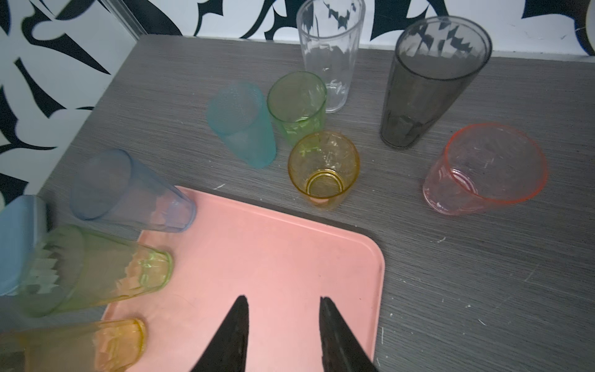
Along the image's vertical axis, the frosted teal tumbler at (253,128) is displaced from the salmon-pink tray at (282,259) in this direction: up.
In image terms, to be aligned with the gripper, the frosted teal tumbler at (253,128) must travel to the right.
